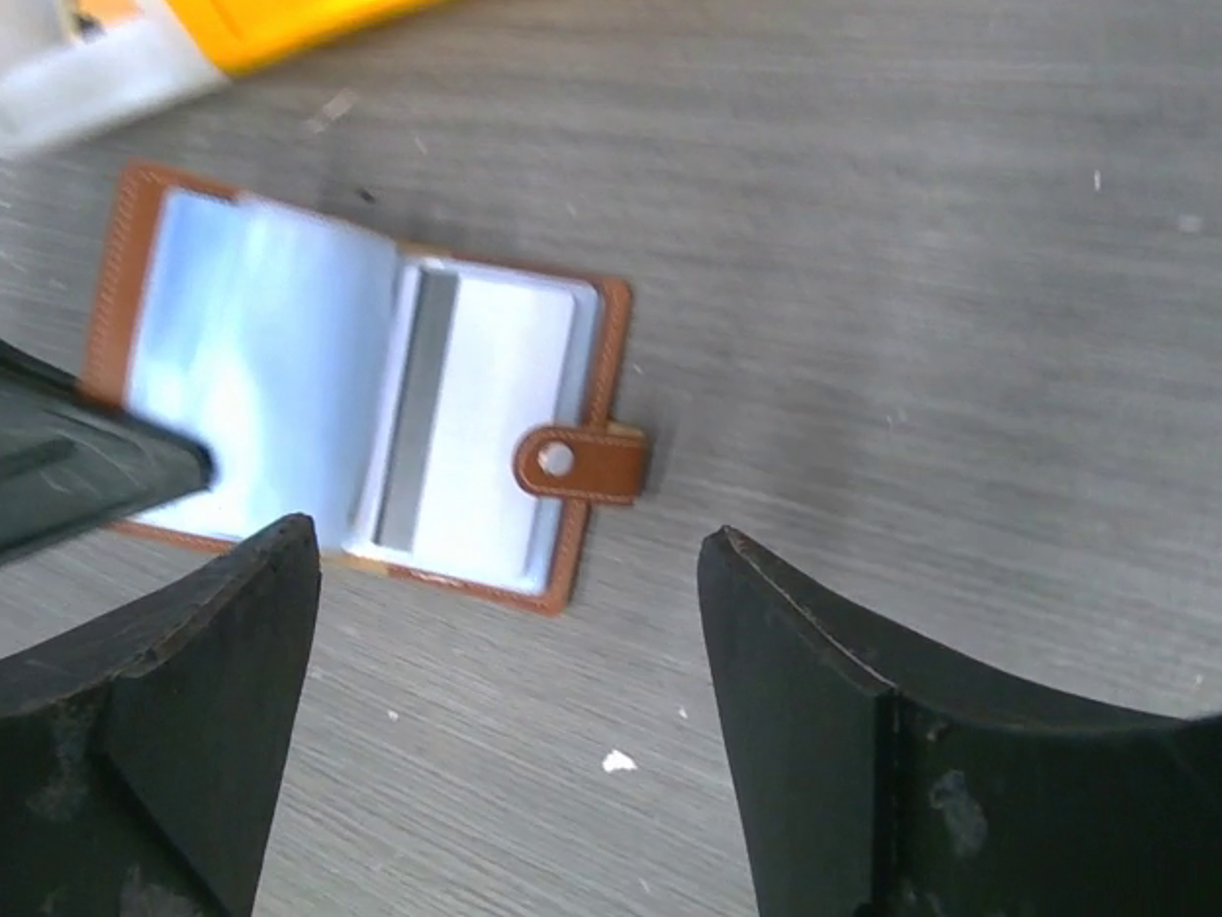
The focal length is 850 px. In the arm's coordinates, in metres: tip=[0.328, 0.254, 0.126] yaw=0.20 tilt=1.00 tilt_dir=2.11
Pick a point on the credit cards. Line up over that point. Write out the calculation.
Credit cards: pixel (463, 418)
Going straight down, the gripper lands at: (686, 518)
Gap right in the image ≈ -0.059 m
Gap up in the image ≈ 0.029 m
Image right, in the arm's axes = (cos(yaw), sin(yaw)) = (cos(0.20), sin(0.20)) = (0.980, 0.199)
Image up, in the arm's axes = (-sin(yaw), cos(yaw)) = (-0.199, 0.980)
Move = gap right × image right + gap up × image up = -0.059 × (0.980, 0.199) + 0.029 × (-0.199, 0.980) = (-0.064, 0.017) m
Goal = tip + move = (0.328, 0.254) + (-0.064, 0.017) = (0.264, 0.271) m
Length of the move = √((-0.064)² + 0.017²) = 0.066 m
Lined up before moving (within 0.02 m)? 0.066 ≥ 0.02, so no
